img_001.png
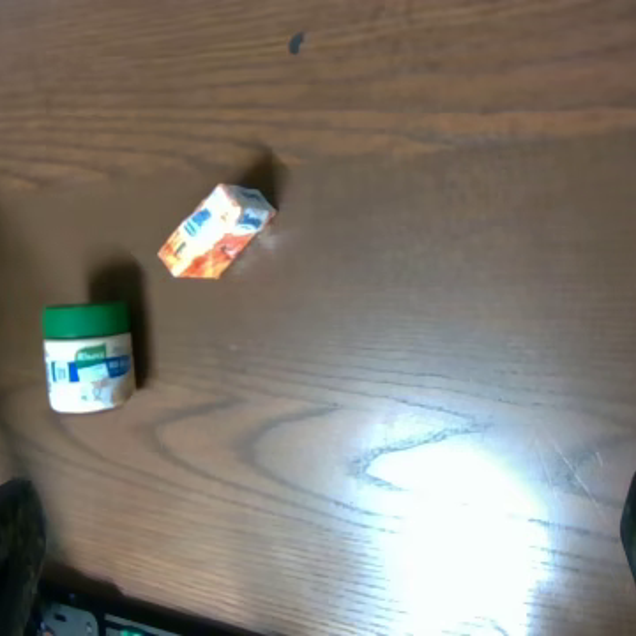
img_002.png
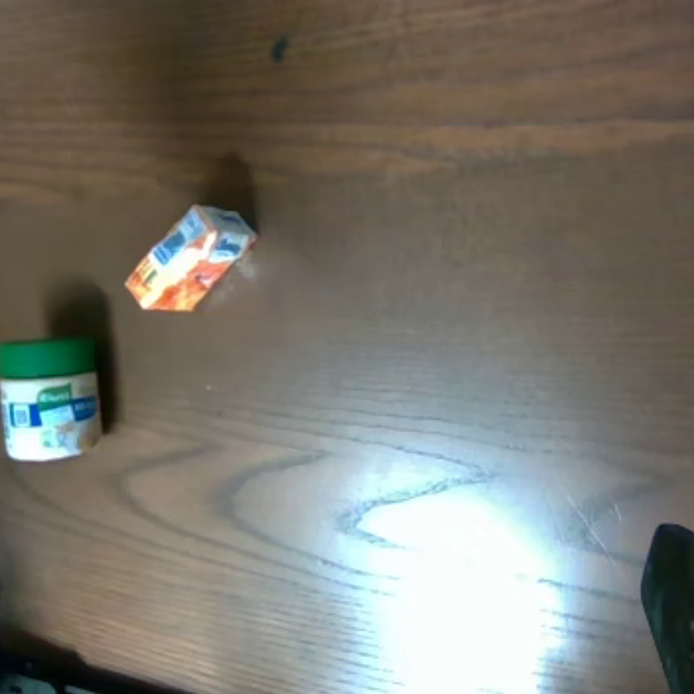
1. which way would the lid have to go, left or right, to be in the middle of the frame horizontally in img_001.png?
right
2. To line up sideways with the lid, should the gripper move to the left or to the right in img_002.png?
left
